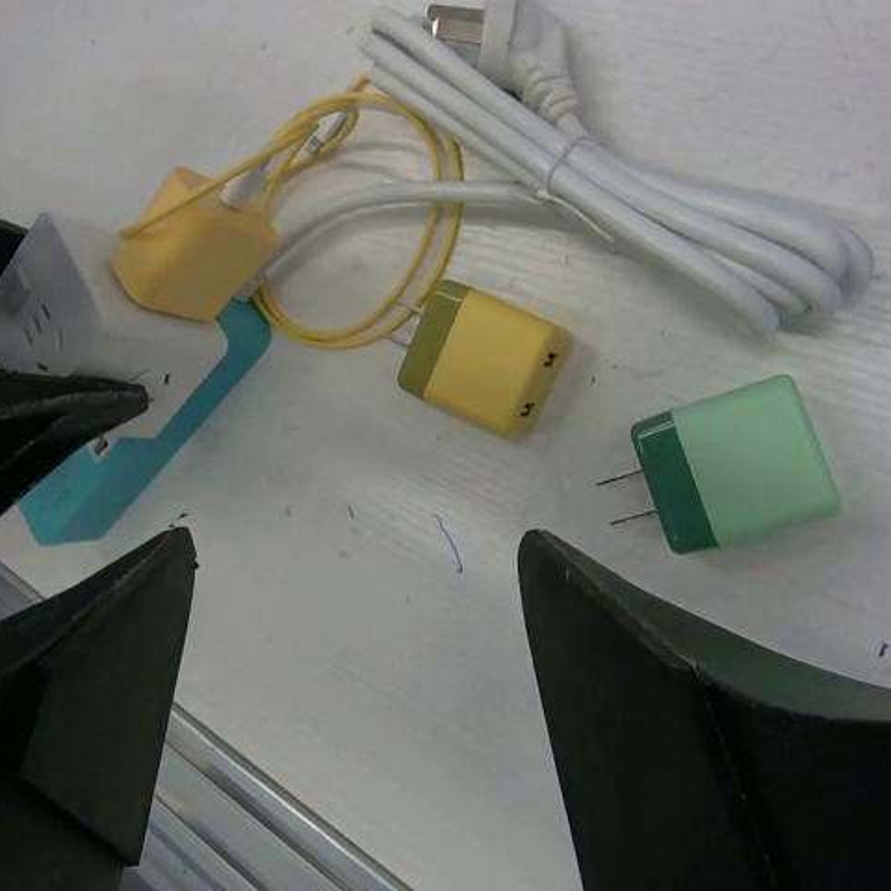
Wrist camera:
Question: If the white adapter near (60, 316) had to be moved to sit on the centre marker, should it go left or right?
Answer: Right

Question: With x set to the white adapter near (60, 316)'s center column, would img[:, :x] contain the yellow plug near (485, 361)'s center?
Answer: No

